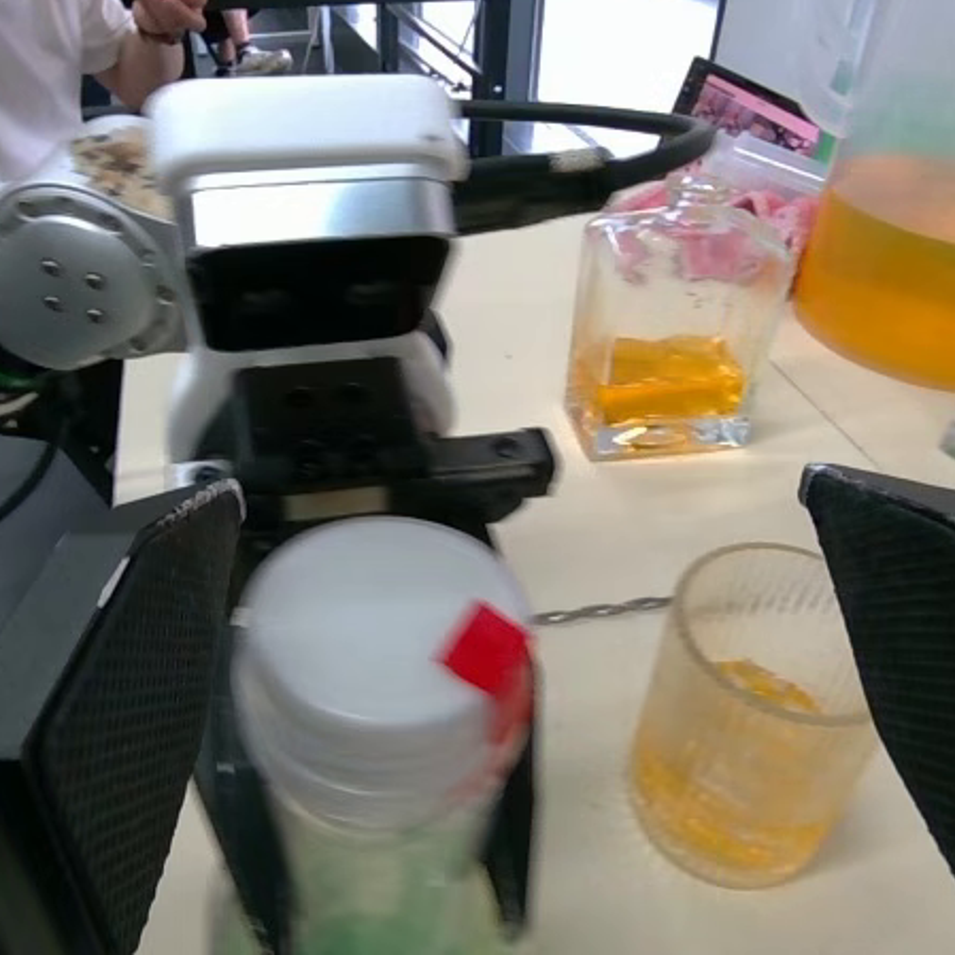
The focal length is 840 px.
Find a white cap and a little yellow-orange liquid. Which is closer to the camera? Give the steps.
White cap: pixel (356, 722), depth ≈ 9.2 cm
Little yellow-orange liquid: pixel (928, 247), depth ≈ 47.7 cm
Compare the depths: 9.2 < 47.7
Answer: white cap
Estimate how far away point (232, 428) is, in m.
0.16
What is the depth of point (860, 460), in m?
0.45
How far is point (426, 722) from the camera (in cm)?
9.2
